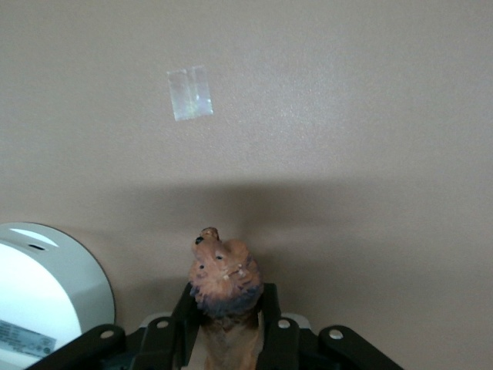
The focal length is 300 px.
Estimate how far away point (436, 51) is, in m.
0.172
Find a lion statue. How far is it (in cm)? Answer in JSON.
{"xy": [224, 281], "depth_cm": 12.5}
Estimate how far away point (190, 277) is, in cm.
13.3
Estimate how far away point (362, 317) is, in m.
0.190
